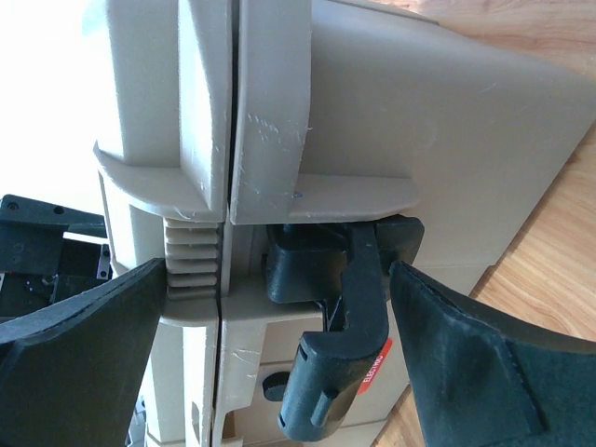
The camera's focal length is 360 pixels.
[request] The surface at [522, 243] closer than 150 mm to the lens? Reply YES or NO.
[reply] NO
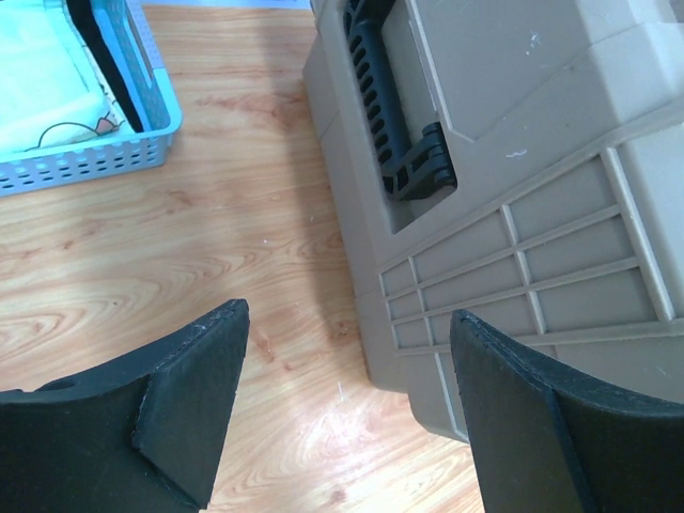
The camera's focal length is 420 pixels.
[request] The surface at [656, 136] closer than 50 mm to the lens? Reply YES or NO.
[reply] NO
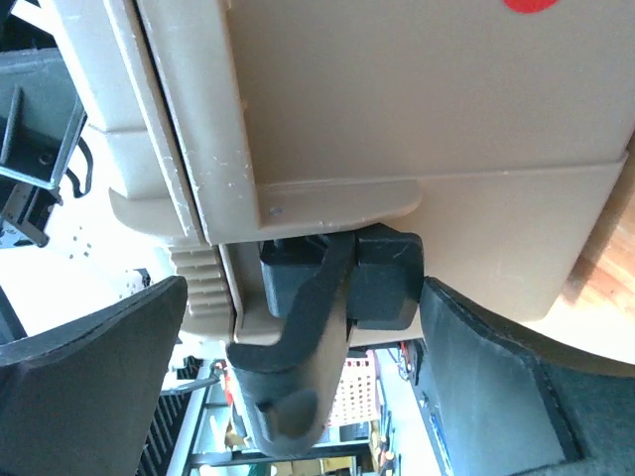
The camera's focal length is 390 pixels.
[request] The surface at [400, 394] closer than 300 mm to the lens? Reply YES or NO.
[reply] NO
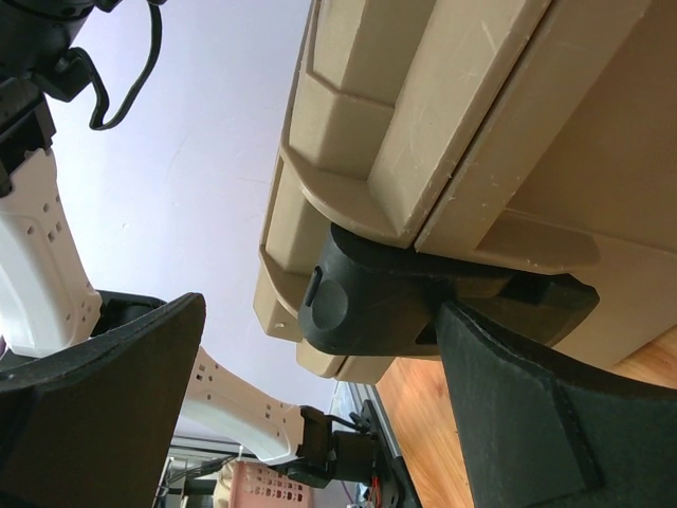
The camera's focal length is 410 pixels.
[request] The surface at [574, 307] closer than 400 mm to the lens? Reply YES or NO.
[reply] YES
